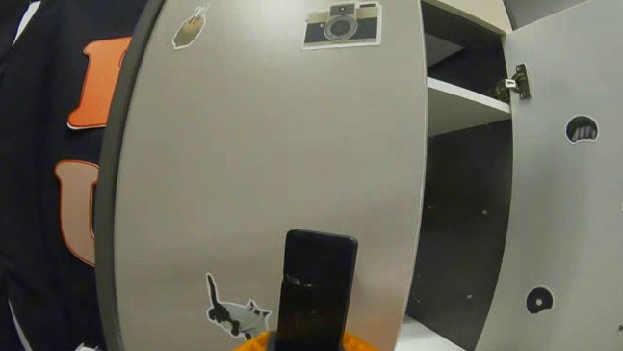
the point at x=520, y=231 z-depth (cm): 13.6
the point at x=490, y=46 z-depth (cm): 15.9
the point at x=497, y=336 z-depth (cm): 13.0
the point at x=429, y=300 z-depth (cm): 20.8
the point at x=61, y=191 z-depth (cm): 24.5
